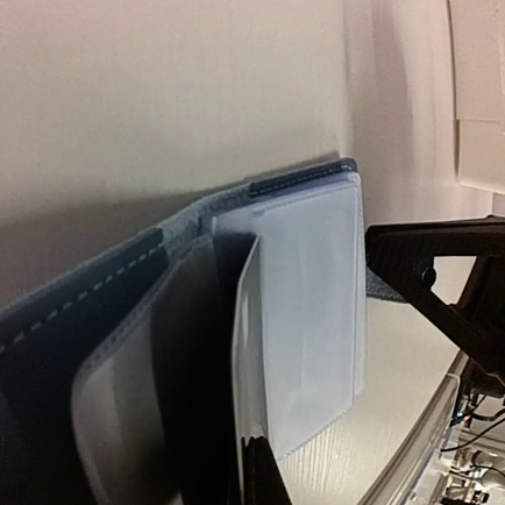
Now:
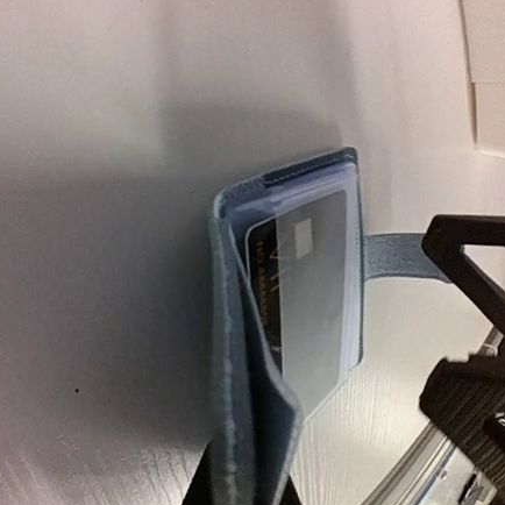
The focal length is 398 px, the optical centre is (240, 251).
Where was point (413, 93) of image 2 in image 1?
[417, 118]
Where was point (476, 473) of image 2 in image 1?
[432, 504]
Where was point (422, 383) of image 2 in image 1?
[404, 396]
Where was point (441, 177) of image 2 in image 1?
[431, 199]
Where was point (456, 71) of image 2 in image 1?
[446, 107]
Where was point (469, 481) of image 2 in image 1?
out of view
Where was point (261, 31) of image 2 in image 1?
[323, 33]
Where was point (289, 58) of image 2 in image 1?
[340, 62]
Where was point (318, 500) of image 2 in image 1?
[318, 504]
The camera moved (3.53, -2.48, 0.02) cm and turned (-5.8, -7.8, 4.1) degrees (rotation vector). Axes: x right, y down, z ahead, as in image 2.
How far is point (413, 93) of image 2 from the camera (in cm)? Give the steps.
Match in image 1: (417, 118)
Lens distortion: too large to triangulate
Depth by eye ≈ 19.6 cm
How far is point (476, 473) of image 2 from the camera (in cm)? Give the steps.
Match in image 1: (432, 504)
Lens distortion: too large to triangulate
Depth by eye ≈ 59.5 cm
